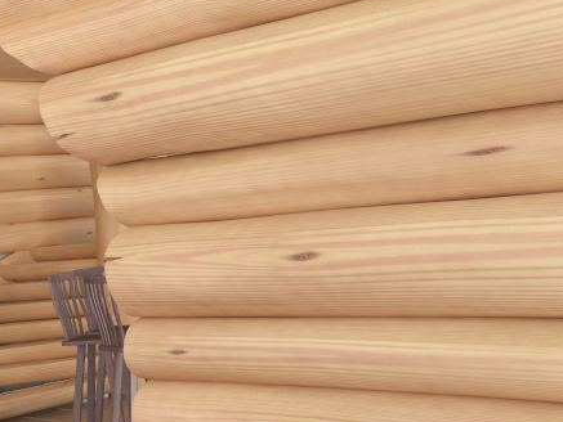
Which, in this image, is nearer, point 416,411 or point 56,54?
point 416,411

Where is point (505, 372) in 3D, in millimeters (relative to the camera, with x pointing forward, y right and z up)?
(4077, 800, -577)

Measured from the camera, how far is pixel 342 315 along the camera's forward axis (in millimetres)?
4746

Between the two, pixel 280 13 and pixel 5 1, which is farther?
pixel 5 1

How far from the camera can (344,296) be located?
4597 mm

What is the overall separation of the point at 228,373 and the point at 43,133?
7.42m

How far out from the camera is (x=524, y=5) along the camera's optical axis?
3.87 metres

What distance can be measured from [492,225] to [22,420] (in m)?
6.80

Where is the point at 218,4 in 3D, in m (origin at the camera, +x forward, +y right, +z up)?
(5.05, -0.28, 0.91)

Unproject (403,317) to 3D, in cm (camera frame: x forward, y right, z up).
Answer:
(454, 49, -42)

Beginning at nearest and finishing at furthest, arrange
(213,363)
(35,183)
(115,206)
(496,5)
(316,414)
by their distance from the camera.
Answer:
1. (496,5)
2. (316,414)
3. (213,363)
4. (115,206)
5. (35,183)

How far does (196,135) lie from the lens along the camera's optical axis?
5.20 meters

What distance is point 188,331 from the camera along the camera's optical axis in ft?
17.4

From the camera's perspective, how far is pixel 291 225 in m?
4.82

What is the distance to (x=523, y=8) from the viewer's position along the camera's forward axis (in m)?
3.87

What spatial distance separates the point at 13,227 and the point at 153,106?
686 centimetres

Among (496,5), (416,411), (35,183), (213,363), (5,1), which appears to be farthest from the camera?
(35,183)

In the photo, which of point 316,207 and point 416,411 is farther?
point 316,207

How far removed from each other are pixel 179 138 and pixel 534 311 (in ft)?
6.39

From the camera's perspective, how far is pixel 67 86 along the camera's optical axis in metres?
5.76

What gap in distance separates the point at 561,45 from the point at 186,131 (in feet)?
6.44

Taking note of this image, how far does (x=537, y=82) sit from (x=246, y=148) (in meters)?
1.62

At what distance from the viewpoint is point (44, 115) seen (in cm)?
584
